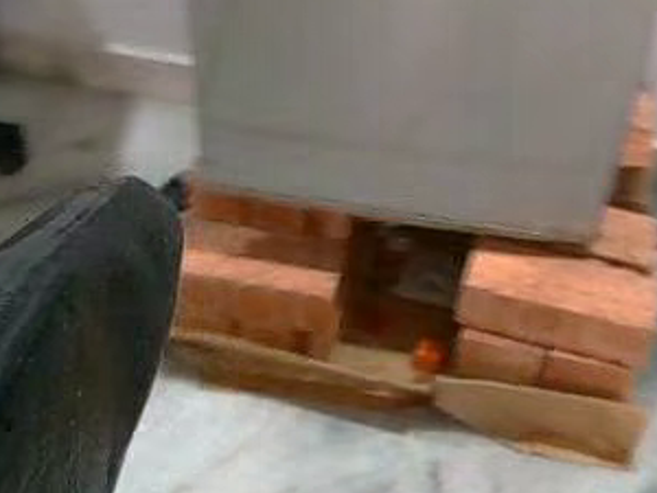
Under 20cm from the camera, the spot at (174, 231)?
Yes
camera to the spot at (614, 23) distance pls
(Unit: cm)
77.7
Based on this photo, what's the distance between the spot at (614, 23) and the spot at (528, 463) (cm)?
48.2
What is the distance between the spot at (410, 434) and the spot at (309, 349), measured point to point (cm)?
15.0
